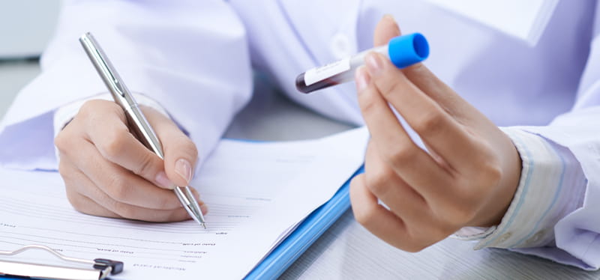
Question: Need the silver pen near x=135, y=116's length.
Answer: 15 centimeters

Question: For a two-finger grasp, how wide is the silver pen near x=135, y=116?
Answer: 1 centimeter

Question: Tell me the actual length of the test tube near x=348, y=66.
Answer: 8 centimeters

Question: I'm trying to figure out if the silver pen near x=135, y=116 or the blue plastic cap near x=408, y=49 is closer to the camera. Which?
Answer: the blue plastic cap

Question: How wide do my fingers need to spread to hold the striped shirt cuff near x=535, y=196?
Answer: 7 centimeters

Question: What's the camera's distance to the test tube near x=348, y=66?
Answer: 41 centimeters

